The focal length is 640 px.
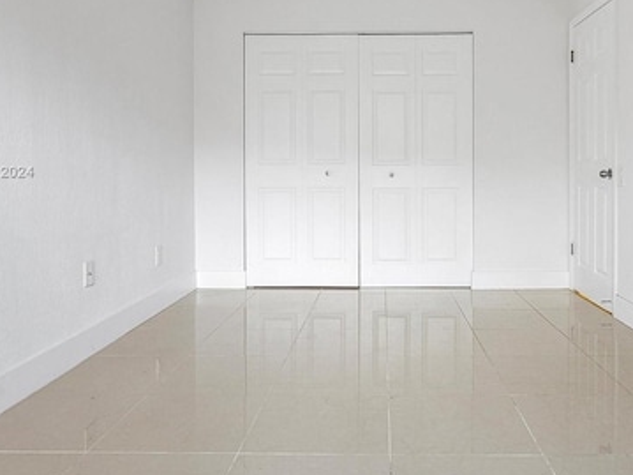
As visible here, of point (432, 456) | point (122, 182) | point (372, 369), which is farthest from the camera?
point (122, 182)

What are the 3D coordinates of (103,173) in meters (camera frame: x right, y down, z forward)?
(-1.13, -0.35, 3.53)

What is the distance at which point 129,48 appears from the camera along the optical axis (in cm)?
385

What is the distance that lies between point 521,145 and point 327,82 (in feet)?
5.31

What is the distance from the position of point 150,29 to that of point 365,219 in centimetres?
215

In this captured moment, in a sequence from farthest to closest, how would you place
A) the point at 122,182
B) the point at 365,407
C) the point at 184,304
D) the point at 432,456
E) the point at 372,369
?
the point at 184,304
the point at 122,182
the point at 372,369
the point at 365,407
the point at 432,456

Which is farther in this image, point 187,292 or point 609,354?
point 187,292

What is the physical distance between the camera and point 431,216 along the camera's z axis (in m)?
5.12

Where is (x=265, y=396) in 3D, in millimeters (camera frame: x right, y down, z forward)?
(-199, 636, 2723)

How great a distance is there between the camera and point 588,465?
6.62 feet

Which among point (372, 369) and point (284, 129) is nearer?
point (372, 369)

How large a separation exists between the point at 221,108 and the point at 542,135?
2.56m

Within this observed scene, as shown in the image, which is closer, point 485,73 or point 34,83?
point 34,83

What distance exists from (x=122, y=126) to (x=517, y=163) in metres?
2.93

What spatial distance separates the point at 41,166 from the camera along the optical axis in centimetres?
292

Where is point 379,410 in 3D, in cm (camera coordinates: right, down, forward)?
(25, 65, 253)

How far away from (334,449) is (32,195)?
167cm

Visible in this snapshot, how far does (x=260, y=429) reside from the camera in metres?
2.38

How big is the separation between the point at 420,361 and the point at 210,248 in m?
2.56

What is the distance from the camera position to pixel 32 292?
287 cm

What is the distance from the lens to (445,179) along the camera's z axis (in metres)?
5.06

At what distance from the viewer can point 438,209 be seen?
510cm

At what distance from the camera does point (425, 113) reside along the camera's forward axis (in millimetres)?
5017
